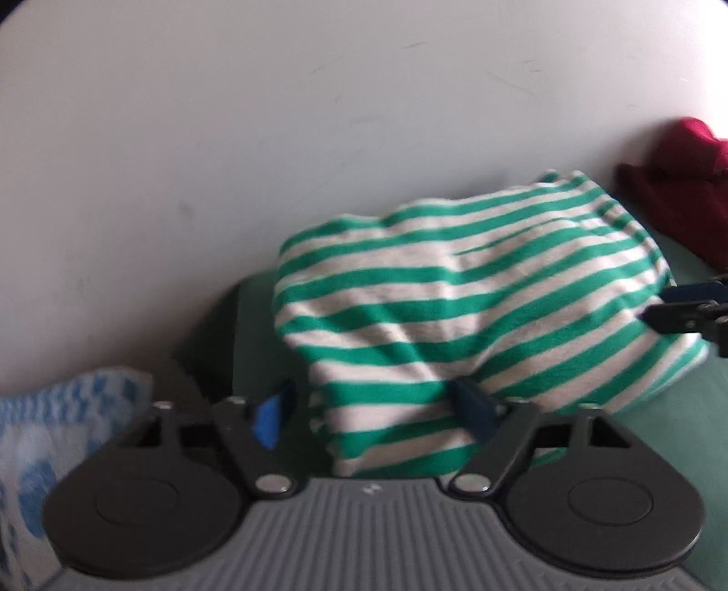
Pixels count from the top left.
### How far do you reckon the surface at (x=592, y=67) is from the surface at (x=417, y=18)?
roughly 144 millimeters

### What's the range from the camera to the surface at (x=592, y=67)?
roughly 158 millimeters

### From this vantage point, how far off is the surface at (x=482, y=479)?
roughly 62 millimeters

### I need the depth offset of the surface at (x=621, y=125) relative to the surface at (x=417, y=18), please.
roughly 67 millimeters

